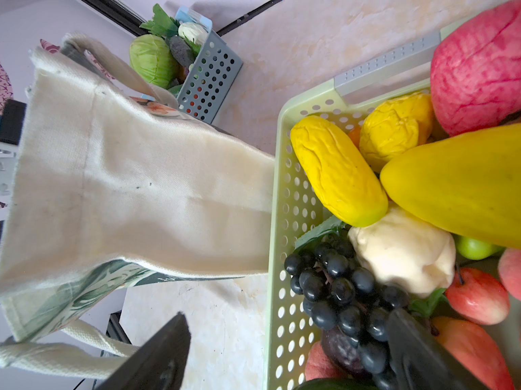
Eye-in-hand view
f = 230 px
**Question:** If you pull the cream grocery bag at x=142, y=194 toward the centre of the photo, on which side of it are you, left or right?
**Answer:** right

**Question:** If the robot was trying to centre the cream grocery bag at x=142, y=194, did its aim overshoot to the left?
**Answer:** no

